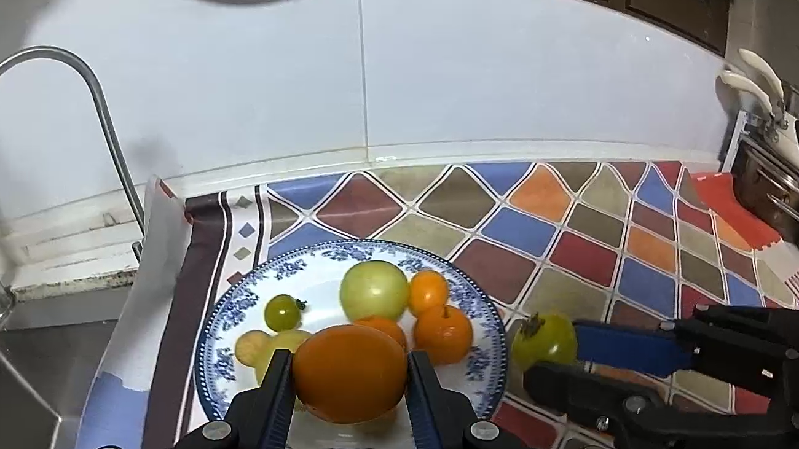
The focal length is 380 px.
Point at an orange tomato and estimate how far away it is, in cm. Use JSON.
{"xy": [350, 374], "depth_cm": 10.5}
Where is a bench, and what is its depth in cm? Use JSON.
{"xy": [570, 240], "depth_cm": 35.1}
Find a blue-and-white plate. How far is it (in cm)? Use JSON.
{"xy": [477, 376], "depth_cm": 23.1}
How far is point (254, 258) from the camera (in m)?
0.35
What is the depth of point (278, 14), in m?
0.29
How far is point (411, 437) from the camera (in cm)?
20.4
